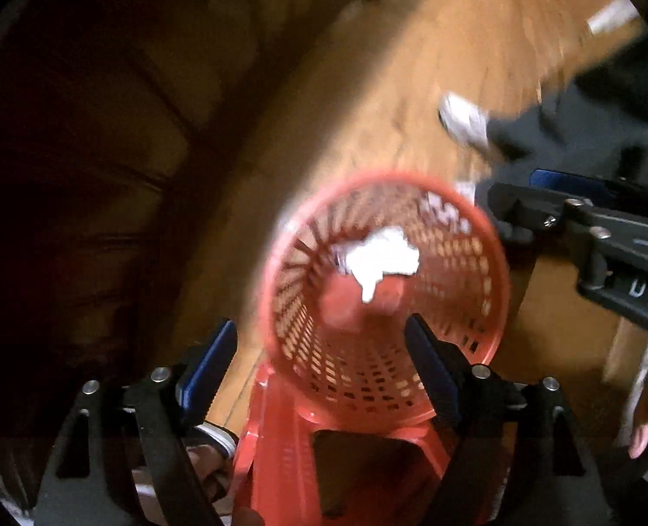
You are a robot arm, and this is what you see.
Q: distance camera the wood floor seen at <363, 84>
Report lengths in millimetres.
A: 355 mm
Q: please estimate depth for the surface at <187, 215>
Report lengths in millimetres.
A: 345 mm
Q: Judge whether the surface at <340, 145> lies more than 200 mm away from the camera.
A: Yes
Q: I want to know how far the surface at <219, 274> is from the wood floor seen at <363, 84>. Report lengths in millimetres.
A: 367 mm
